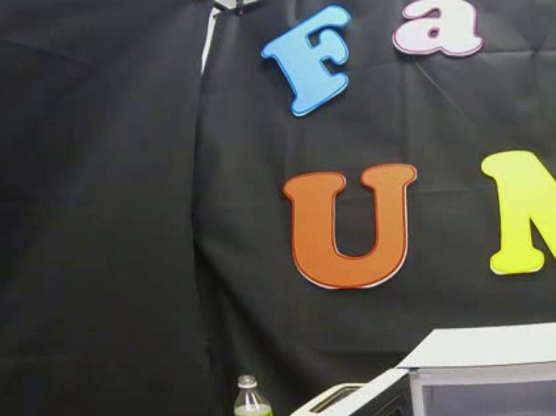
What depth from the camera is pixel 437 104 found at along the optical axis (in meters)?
0.898

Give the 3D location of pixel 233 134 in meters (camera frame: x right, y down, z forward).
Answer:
(-0.124, -0.212, 1.081)

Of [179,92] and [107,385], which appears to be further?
[179,92]

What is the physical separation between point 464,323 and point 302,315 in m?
0.350

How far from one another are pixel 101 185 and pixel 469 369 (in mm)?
839

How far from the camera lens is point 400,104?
94.0cm

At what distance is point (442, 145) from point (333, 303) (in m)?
0.463

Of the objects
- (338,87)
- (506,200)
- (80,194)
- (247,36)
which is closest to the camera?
(506,200)

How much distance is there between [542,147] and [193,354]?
963 mm

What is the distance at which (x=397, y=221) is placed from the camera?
2.813ft

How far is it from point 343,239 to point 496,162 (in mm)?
382

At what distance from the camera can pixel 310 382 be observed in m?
0.860

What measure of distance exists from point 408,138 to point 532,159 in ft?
0.935

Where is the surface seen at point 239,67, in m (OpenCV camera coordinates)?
(-0.137, -0.450, 1.159)

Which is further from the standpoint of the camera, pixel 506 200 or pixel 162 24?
pixel 162 24

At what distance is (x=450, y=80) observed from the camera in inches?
35.40

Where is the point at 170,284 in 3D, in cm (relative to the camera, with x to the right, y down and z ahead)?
(-26.5, 19.2, 96.8)

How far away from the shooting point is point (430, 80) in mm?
923

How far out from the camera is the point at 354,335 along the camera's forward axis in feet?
2.752

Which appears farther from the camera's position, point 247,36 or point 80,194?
point 247,36

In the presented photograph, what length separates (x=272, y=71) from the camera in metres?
1.135

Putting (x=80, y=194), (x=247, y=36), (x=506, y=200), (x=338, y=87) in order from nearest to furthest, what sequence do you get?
(x=506, y=200) → (x=80, y=194) → (x=338, y=87) → (x=247, y=36)

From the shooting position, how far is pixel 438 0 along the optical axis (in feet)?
3.199
